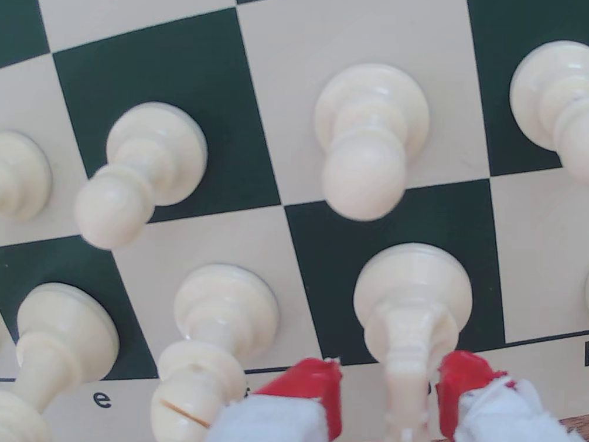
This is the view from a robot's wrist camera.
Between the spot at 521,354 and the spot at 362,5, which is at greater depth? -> the spot at 521,354
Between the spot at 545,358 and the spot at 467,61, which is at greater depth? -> the spot at 545,358
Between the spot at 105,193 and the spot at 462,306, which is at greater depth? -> the spot at 462,306
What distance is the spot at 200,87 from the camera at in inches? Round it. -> 5 inches
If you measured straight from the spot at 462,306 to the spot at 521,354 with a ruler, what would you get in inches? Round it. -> 1 inch
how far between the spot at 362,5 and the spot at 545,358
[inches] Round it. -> 3 inches
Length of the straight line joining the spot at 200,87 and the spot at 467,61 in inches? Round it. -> 2 inches
